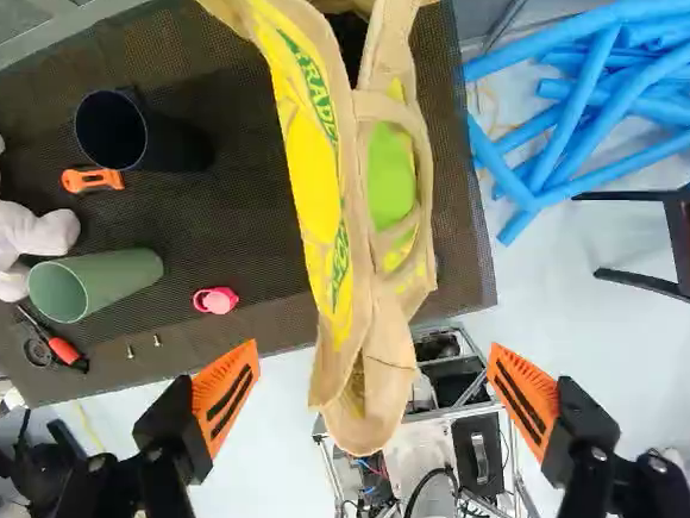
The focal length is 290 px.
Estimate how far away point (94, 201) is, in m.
0.502
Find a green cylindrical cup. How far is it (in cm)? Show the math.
Pixel: (119, 282)
Edges: (91, 254), (101, 309)
Span in the image = √((101 - 91)² + (309 - 254)²) = 56 px
Actual span ≈ 8.3 cm
Distance = focal length · actual span / span in the image = 290 · 8.3 / 56 = 43.0 cm
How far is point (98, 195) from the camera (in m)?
0.500
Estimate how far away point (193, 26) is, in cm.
42.5
